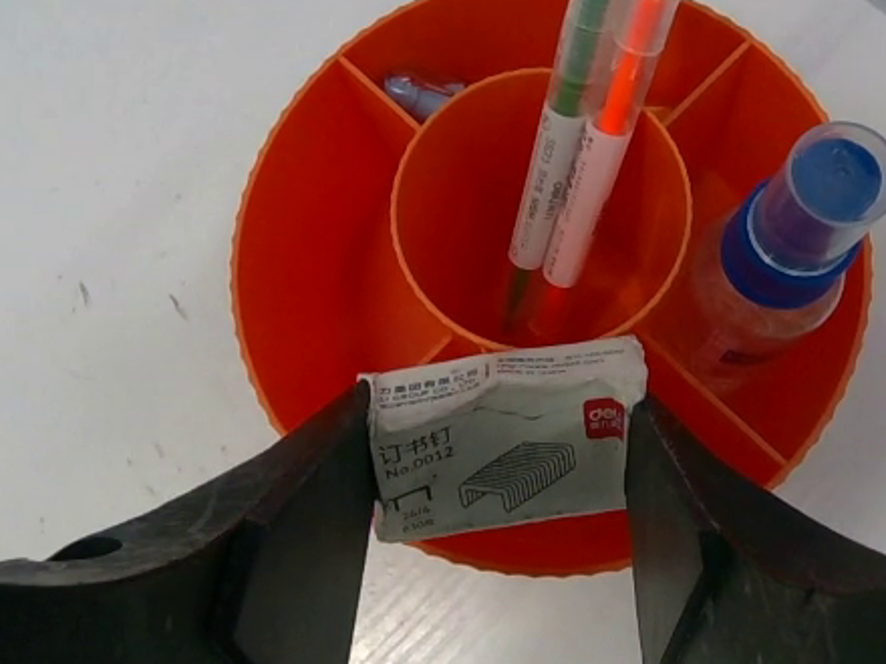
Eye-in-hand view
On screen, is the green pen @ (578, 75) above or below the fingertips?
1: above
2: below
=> 1
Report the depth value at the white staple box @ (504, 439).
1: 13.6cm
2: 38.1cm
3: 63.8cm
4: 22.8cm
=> 1
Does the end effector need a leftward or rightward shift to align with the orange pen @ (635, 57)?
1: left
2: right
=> 2
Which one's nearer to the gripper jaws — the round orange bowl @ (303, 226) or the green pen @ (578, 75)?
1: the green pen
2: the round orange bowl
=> 1
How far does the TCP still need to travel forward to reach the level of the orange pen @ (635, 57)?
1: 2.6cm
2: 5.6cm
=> 2
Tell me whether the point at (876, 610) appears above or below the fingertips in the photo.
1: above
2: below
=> 2
